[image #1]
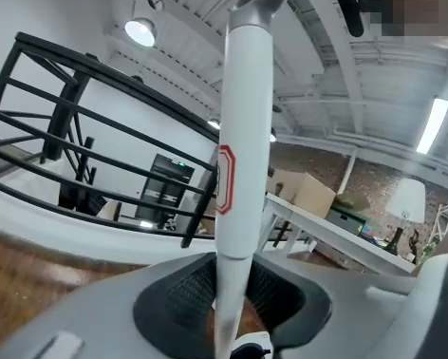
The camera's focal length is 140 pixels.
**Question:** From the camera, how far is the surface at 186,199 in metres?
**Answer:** 7.00

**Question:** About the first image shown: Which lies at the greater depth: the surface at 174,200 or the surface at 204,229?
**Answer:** surface at 174,200

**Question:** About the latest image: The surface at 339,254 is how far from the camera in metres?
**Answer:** 2.29

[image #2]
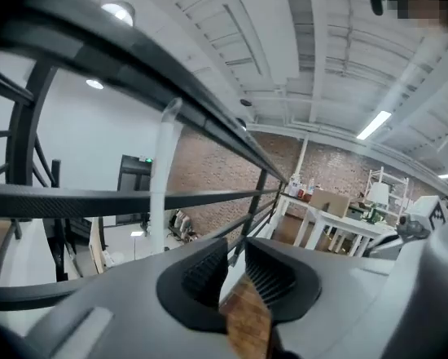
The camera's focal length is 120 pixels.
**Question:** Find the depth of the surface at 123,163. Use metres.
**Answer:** 4.34

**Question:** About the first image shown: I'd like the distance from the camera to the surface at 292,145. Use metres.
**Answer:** 4.04

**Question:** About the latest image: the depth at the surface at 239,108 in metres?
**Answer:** 4.02

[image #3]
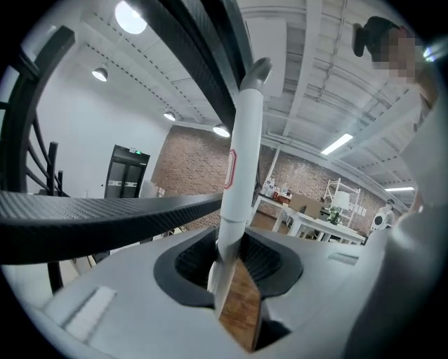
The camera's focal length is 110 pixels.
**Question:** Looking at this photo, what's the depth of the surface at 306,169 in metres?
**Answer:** 3.19

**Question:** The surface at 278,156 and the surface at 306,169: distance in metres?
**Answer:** 1.09

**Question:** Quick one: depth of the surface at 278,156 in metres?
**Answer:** 3.54

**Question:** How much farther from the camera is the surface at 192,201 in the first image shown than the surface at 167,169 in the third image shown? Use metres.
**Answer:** 1.46

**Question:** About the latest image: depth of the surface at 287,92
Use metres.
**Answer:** 1.72

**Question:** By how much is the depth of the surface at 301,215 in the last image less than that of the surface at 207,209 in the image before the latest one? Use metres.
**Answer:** 4.17

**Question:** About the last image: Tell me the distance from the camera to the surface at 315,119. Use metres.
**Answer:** 1.99

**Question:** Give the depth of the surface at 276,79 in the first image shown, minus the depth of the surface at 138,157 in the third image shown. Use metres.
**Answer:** -1.86

